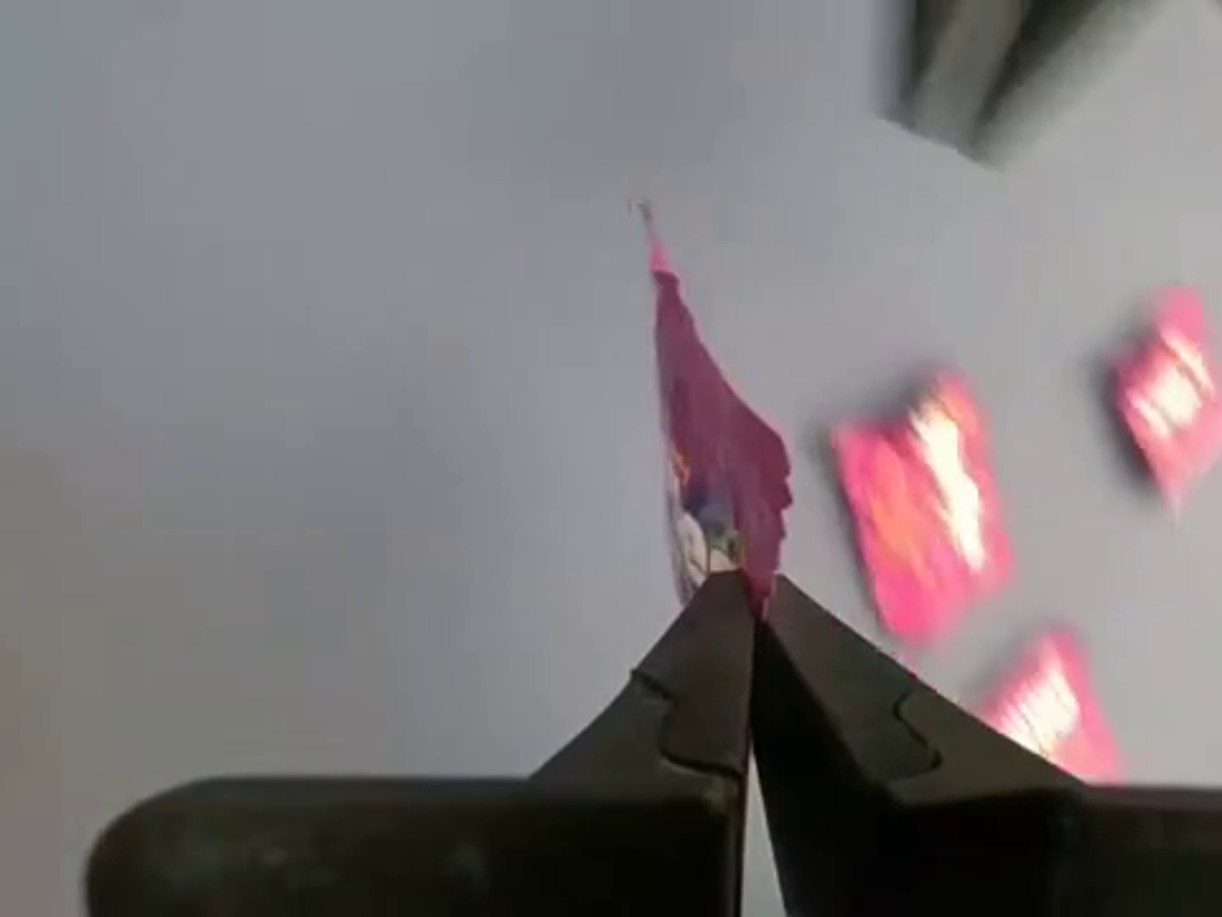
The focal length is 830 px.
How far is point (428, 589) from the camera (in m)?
0.217
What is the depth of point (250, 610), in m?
0.196
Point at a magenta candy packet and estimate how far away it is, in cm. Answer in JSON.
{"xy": [912, 462], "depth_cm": 28.9}
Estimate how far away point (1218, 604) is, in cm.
39.6
